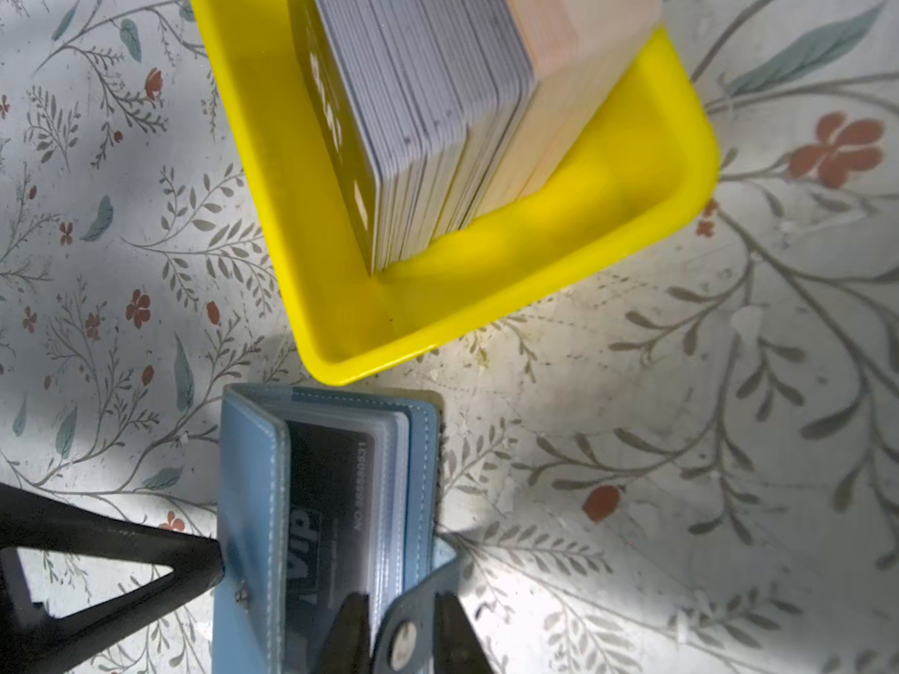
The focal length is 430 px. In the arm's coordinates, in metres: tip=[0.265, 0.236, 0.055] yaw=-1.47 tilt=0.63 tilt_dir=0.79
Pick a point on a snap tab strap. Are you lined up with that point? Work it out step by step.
Snap tab strap: at (405, 644)
Spot straight below the gripper: (407, 619)
Error right in the picture ≈ -0.002 m
Error up in the picture ≈ -0.007 m
Picture right, in the arm's axes = (cos(yaw), sin(yaw)) = (cos(-1.47), sin(-1.47)) = (0.101, -0.995)
Picture up, in the arm's axes = (-sin(yaw), cos(yaw)) = (0.995, 0.101)
Move = error right * picture right + error up * picture up = -0.002 * (0.101, -0.995) + (-0.007) * (0.995, 0.101) = (-0.007, 0.001) m
Target = tip + move = (0.265, 0.236) + (-0.007, 0.001) = (0.258, 0.237) m
Distance to move = sqrt((-0.007)^2 + 0.001^2) = 0.007 m
Lined up (within 0.02 m)? 0.007 < 0.02, so yes
